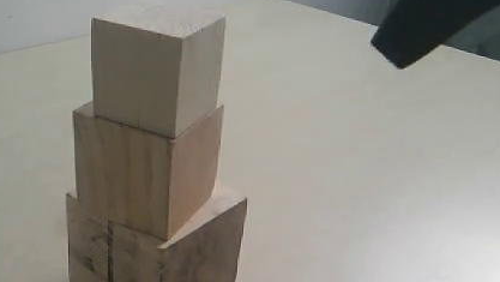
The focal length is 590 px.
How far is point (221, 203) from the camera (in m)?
0.358
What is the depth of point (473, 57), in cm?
87.1
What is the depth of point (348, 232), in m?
0.479
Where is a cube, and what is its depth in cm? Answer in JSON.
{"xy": [156, 53], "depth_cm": 26.8}
